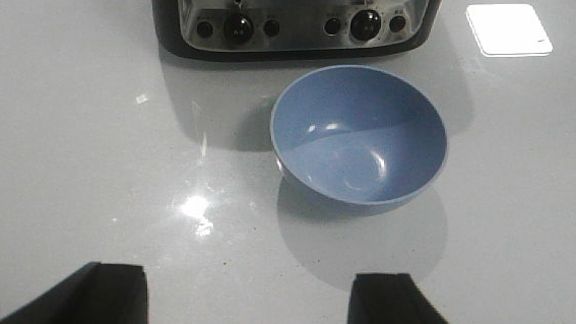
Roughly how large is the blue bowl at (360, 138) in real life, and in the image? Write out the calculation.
Actual size ≈ 13.2 cm
Edge pixels: (272, 117), (444, 159)
Apparent size = √((444 - 272)² + (159 - 117)²) = 177 px
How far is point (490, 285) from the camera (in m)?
0.37
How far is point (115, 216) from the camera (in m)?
0.40
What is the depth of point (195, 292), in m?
0.36
